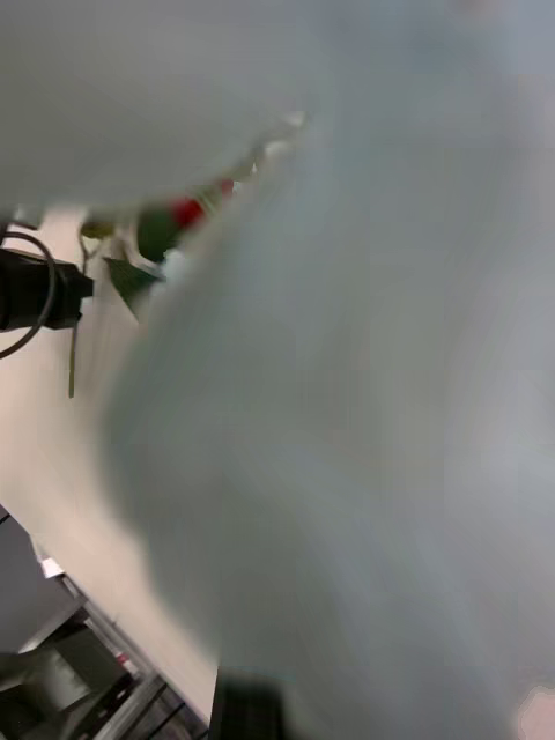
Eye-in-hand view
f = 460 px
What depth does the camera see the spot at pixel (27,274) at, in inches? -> That's 15.7 inches.
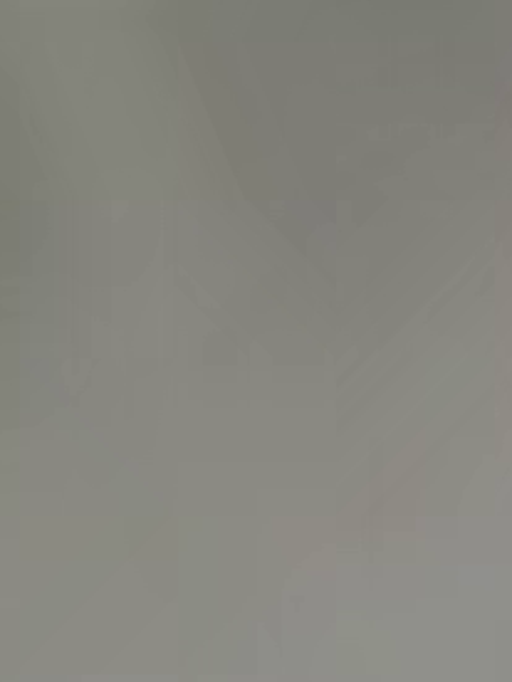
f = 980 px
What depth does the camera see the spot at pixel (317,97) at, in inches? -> That's 10.6 inches.
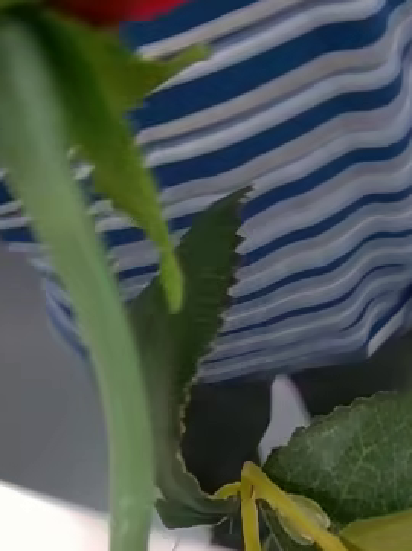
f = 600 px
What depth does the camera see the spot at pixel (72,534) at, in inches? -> That's 19.8 inches.
